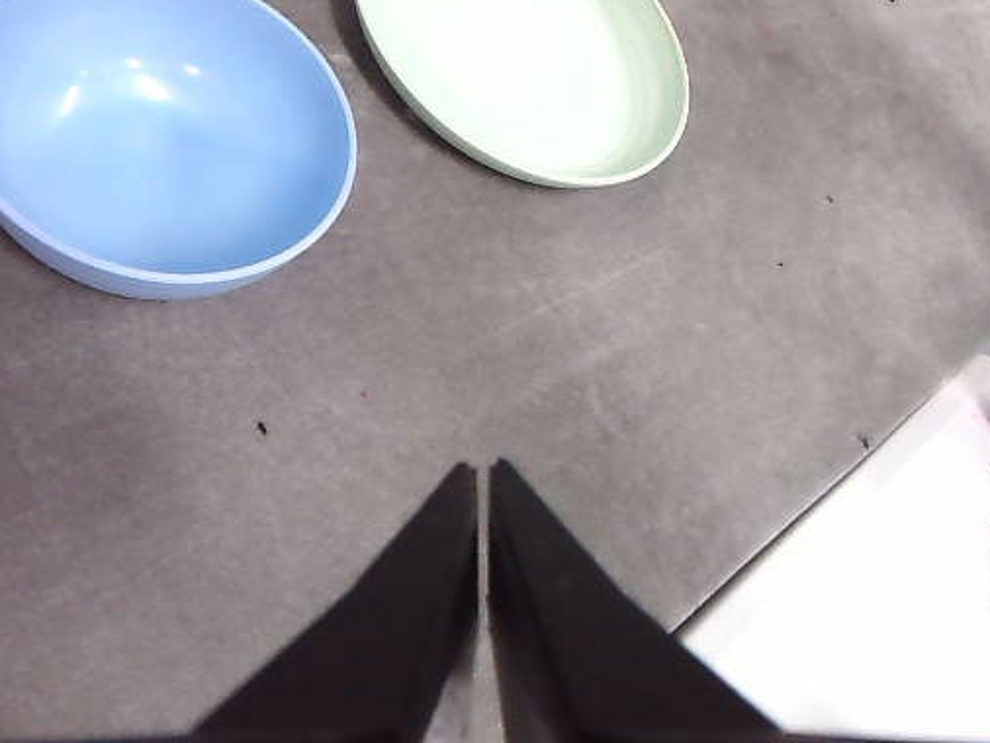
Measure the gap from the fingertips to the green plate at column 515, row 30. Approximately 407 millimeters.
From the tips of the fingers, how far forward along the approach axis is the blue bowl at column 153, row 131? Approximately 250 millimeters.
